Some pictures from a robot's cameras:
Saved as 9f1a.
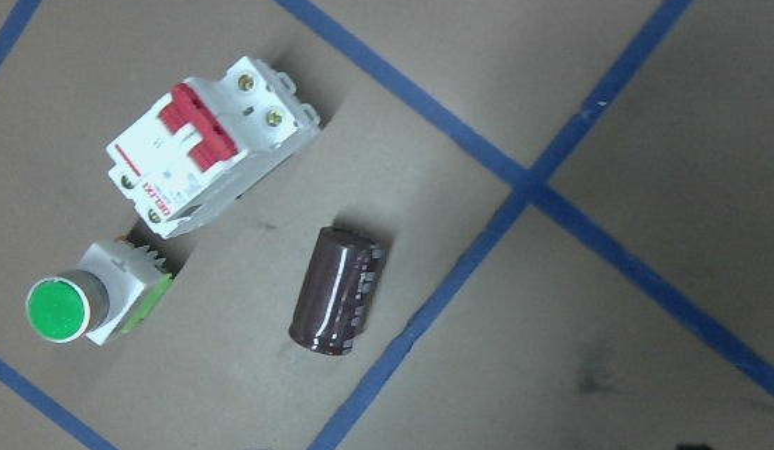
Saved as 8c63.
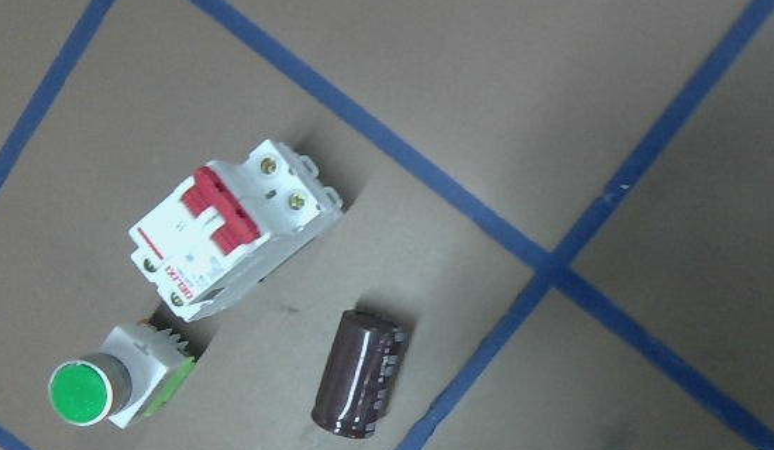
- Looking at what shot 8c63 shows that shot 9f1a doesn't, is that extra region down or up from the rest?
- Up
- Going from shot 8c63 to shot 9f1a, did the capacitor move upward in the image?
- Yes
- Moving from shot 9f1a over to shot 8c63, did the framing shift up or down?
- Up
